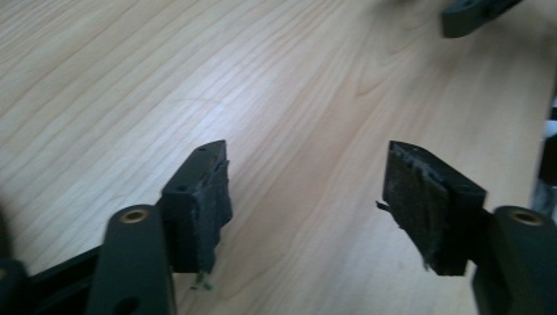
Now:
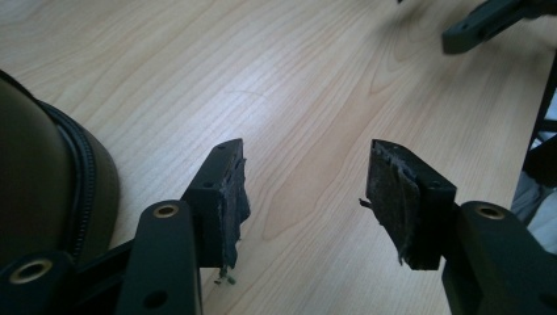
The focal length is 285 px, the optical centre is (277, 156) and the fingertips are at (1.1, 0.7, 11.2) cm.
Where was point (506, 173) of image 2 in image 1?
[521, 166]
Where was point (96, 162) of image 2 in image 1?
out of view
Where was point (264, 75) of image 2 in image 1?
[223, 77]
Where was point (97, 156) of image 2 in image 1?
out of view
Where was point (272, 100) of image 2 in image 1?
[234, 108]
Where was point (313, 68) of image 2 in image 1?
[286, 66]
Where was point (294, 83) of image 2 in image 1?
[263, 85]
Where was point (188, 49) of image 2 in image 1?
[122, 45]
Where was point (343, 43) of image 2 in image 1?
[324, 33]
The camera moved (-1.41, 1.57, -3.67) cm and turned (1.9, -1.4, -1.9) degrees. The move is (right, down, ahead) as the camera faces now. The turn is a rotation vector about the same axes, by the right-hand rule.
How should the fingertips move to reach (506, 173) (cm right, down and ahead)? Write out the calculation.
In image 1: (521, 166)
Lens distortion: small
Corrected for the turn = (521, 166) rotated by (-1.9, 1.4, 1.9) degrees = (533, 184)
Parallax in x = 533 - 506 = 27 px
Pixels from centre = 533 - 277 = 256 px
Depth = (focal length · move right - pixels from centre · move ahead) / parallax = (285 · (-1.41) - 256 · (-3.67)) / 27 = (-401.85 - (-939.52)) / 27 = 537.67 / 27 = 19.9 cm
Right of the camera ≈ 16.2 cm
Down from the camera ≈ 1.2 cm
From the fingertips = (right, down, depth) - fingertips = (16.2, 1.2, 19.9) - (1.1, 0.7, 11.2) = (15.1, 0.5, 8.7) cm
Between the fingers? no
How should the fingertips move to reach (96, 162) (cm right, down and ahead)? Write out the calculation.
In image 1: out of view, so can't triangulate
Depth ≈ 12.1 cm
Right of the camera = (x - centre x) · depth / focal length = (96 - 277) · 12.1 / 285 = -7.7 cm
Down from the camera = (y - centre y) · depth / focal length = (162 - 156) · 12.1 / 285 = 0.3 cm
From the fingertips = (right, down, depth) - fingertips = (-7.7, 0.3, 12.1) - (1.1, 0.7, 11.2) = (-8.8, -0.4, 0.9) cm
Between the fingers? no
